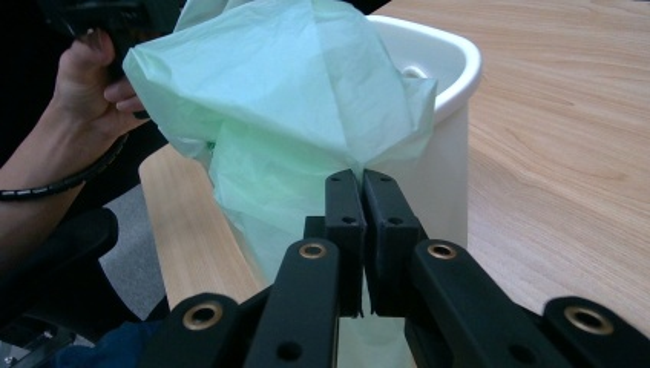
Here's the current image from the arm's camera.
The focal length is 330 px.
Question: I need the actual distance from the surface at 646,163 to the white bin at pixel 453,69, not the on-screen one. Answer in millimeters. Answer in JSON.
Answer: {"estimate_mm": 205}

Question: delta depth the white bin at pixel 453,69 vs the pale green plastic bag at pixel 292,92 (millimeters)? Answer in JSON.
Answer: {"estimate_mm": 36}

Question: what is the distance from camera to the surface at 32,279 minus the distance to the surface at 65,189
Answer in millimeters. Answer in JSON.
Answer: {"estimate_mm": 96}

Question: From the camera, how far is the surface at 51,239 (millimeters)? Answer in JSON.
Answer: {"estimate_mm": 428}

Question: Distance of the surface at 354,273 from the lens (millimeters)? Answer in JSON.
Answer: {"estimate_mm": 80}

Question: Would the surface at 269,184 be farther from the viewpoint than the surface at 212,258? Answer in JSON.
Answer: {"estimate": false}

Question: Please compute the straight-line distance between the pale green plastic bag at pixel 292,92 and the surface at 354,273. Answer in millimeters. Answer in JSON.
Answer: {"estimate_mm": 67}

